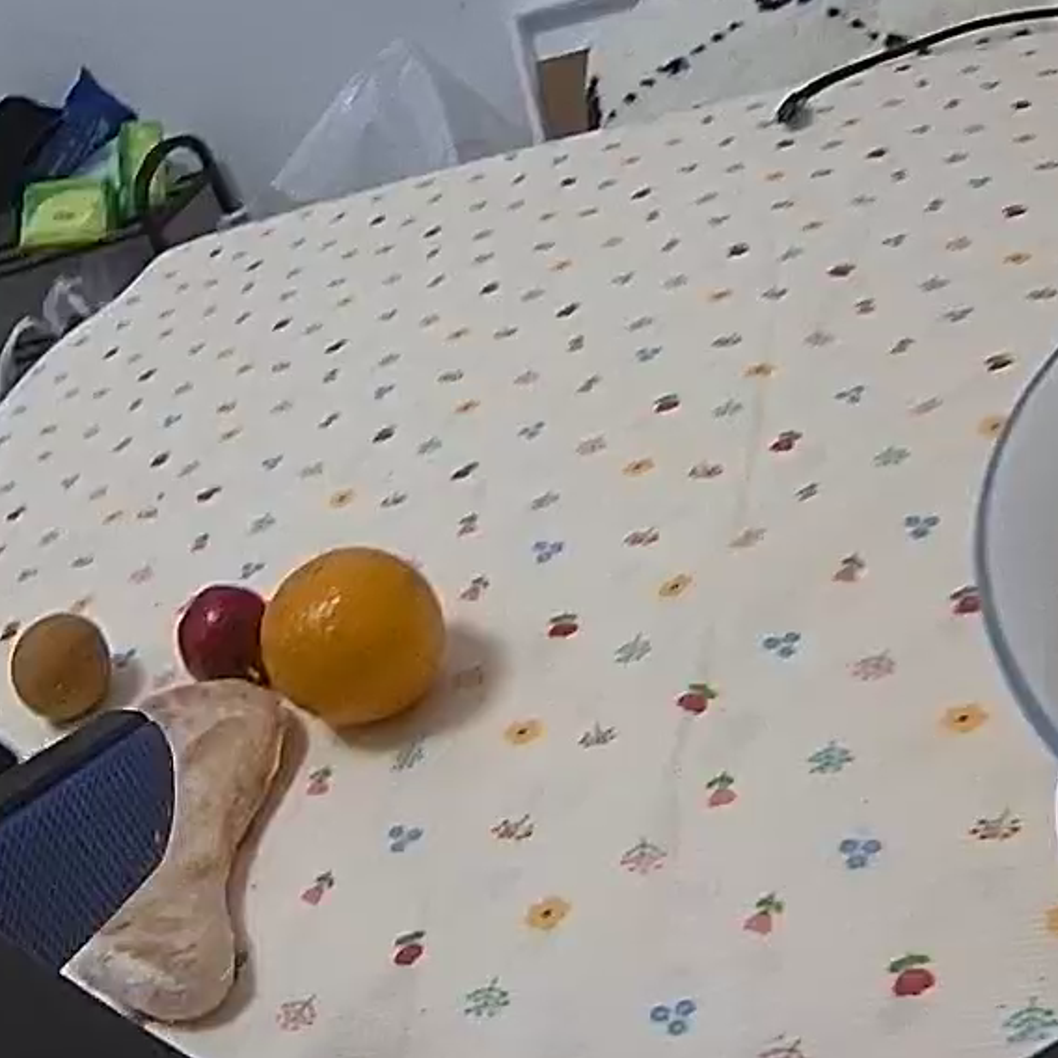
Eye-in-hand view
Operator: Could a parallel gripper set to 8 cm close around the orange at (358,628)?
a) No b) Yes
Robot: b
